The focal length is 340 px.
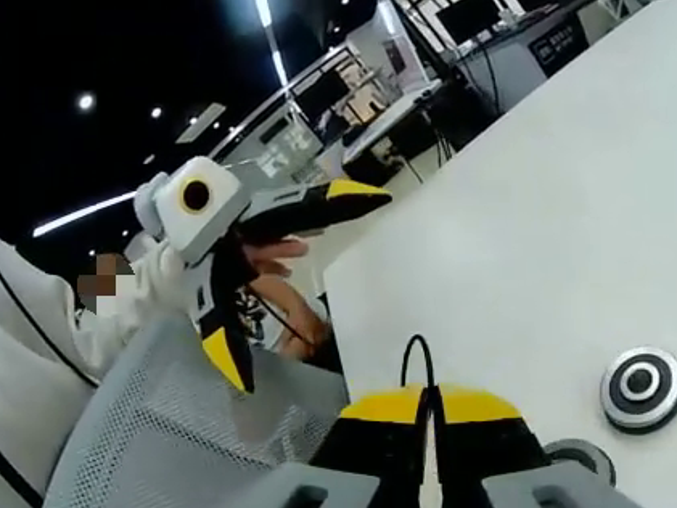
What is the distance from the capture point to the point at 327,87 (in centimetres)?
357.0

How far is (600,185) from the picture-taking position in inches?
8.91

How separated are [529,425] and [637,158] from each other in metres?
0.250

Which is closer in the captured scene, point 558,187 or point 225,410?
point 225,410

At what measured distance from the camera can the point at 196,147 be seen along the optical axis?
219.82 inches

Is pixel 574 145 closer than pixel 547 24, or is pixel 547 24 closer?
pixel 574 145

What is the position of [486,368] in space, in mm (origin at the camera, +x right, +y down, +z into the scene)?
(93, 78, 199)

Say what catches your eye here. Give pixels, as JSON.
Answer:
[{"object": "ring", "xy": [418, 357]}]

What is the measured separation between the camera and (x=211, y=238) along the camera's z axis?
0.264 meters

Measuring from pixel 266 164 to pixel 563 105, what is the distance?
5300mm

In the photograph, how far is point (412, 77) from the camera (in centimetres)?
69.1

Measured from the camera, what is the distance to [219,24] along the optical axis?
305.8cm

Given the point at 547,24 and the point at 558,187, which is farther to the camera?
the point at 547,24

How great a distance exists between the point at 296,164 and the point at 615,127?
5.254 metres

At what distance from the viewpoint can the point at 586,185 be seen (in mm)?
243

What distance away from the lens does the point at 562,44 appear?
1.482 metres

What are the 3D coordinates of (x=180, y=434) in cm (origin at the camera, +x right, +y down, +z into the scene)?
(-12.0, 12.8, 20.0)

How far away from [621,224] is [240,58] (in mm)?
4983
